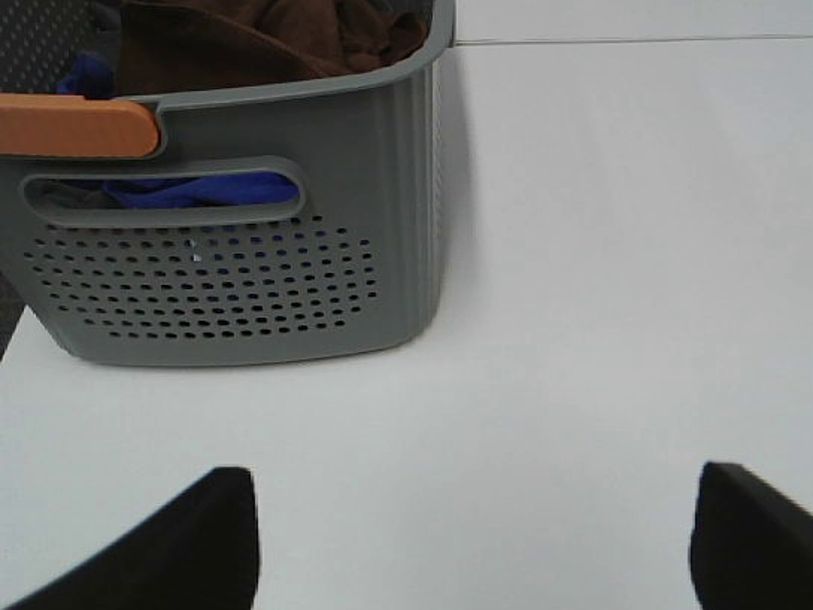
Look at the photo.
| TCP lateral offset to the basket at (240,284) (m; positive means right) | -0.116 |
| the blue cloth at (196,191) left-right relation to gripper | left |
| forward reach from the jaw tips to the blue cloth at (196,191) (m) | 0.230 |
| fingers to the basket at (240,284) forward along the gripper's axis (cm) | 26.2 |
